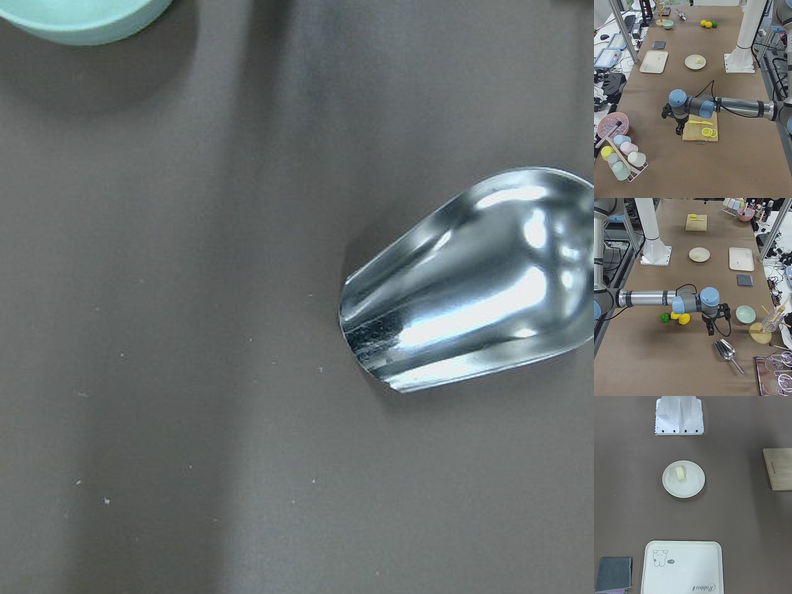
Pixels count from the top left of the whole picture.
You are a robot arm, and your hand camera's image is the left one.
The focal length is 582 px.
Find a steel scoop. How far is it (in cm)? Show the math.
Pixel: (490, 280)
Endpoints: (482, 182), (533, 362)
Span in pixels = sqrt((533 - 482)^2 + (362 - 182)^2) = 187 px
True span ≈ 9.9 cm
Distance from the camera = focal length * true span / span in pixels = 582 * 9.9 / 187 = 30.8 cm
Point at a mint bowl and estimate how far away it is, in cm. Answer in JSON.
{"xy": [74, 12], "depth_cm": 34.7}
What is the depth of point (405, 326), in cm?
32.1
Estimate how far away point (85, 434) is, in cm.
33.5
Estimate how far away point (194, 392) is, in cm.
33.6
